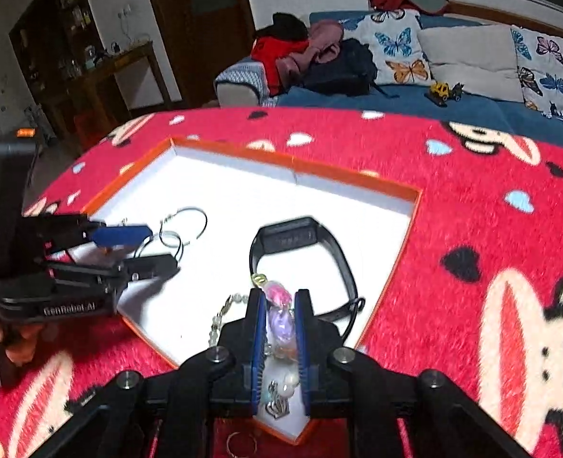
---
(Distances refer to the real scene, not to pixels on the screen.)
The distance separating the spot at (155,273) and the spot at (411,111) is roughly 115 cm.
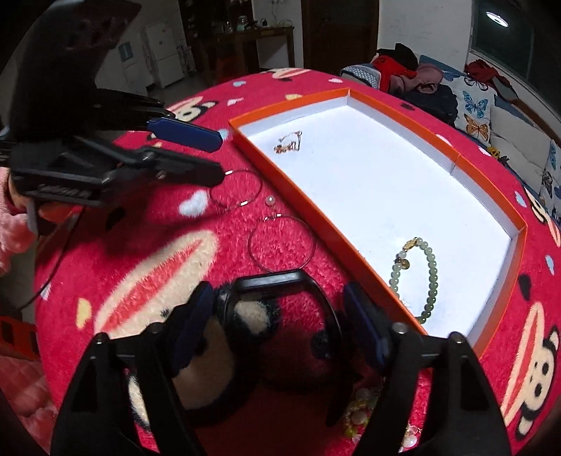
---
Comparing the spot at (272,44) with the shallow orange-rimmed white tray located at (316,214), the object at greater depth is the spot at (272,44).
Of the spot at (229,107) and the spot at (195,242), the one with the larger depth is the spot at (229,107).
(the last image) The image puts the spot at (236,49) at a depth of 152 cm.
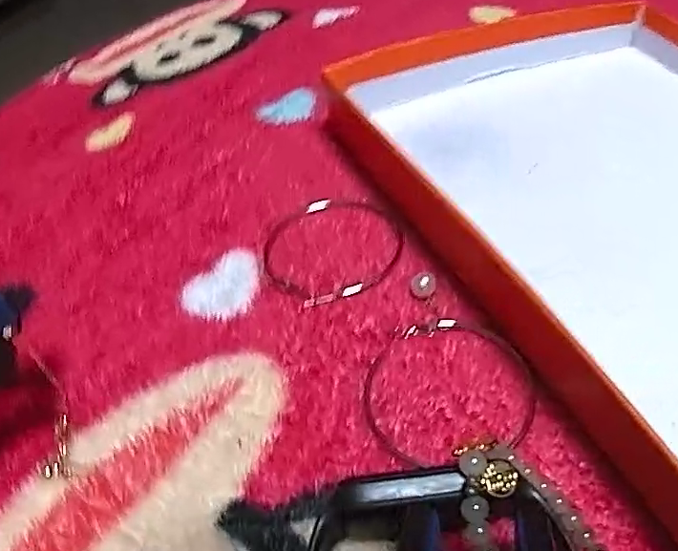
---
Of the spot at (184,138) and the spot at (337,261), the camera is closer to the spot at (337,261).
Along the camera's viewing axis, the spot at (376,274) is 20 cm out.
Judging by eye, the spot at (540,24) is 27 cm from the camera.
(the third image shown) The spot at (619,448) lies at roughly 13 cm from the camera.
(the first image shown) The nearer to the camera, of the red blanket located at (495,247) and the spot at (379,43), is the red blanket located at (495,247).
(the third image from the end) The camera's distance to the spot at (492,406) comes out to 11 cm.
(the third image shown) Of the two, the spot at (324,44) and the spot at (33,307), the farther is the spot at (324,44).
